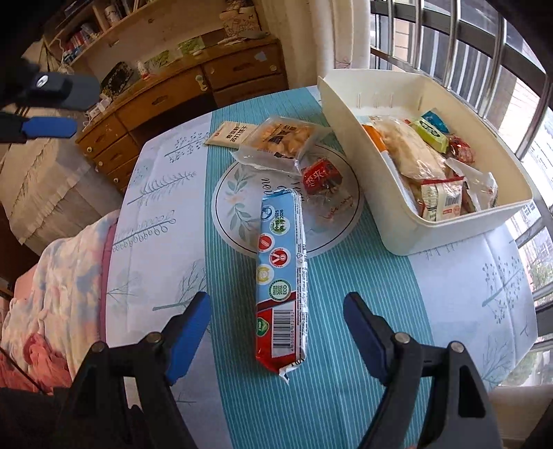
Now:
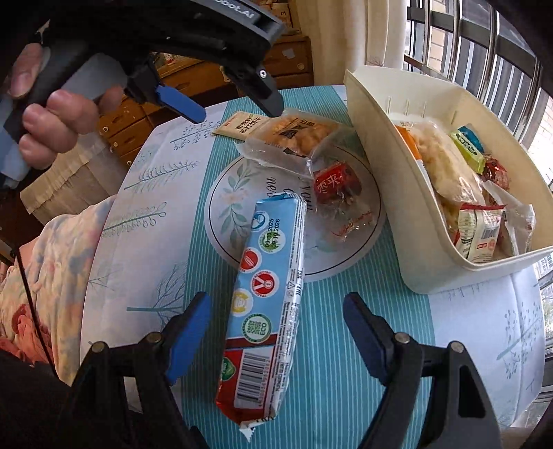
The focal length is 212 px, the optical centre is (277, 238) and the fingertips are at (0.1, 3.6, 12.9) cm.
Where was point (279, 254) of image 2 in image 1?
[287, 235]
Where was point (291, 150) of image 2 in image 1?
[280, 153]
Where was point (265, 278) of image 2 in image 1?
[279, 253]
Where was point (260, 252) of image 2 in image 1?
[272, 235]
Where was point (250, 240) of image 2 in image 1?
[262, 228]
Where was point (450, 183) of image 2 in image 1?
[411, 166]
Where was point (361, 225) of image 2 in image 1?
[344, 207]
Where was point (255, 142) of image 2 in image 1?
[249, 149]
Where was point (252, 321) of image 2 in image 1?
[275, 286]
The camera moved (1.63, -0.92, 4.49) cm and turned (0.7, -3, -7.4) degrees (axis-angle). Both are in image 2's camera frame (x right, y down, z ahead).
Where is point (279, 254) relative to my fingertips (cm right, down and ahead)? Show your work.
Match in image 1: (287, 235)
Lens distortion: small
Without the rotation = (287, 235) rotated by (-0.7, 3, 7.4) degrees = (298, 240)
Disparity in x = 298 - 279 = 19 px
Pixels from centre = 298 - 277 = 21 px
Depth = (focal length * move right - pixels from centre * move ahead) / disparity = (212 * 1.63 - 21 * 4.49) / 19 = (345.56 - 94.29) / 19 = 251.27 / 19 = 13.2 cm
Right of the camera = (x - centre x) * depth / focal length = (279 - 277) * 13.2 / 212 = 0.1 cm
Down from the camera = (y - centre y) * depth / focal length = (254 - 238) * 13.2 / 212 = 1.0 cm
Offset = (right, down, depth) - fingertips = (0.1, 1.0, 13.2) - (0.1, 3.6, 12.9) = (0.0, -2.6, 0.3) cm
Between the fingers? no
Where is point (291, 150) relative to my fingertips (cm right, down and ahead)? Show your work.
Match in image 1: (280, 153)
Lens distortion: small
Without the rotation = (280, 153) rotated by (-0.7, 3, 7.4) degrees = (302, 158)
Disparity in x = 302 - 291 = 11 px
Pixels from centre = 302 - 277 = 25 px
Depth = (focal length * move right - pixels from centre * move ahead) / disparity = (212 * 1.63 - 25 * 4.49) / 11 = (345.56 - 112.25) / 11 = 233.31 / 11 = 21.2 cm
Right of the camera ≈ 1.5 cm
Down from the camera ≈ -9.4 cm
Offset = (right, down, depth) - fingertips = (1.5, -9.4, 21.2) - (0.1, 3.6, 12.9) = (1.4, -13.0, 8.3) cm
Between the fingers? no
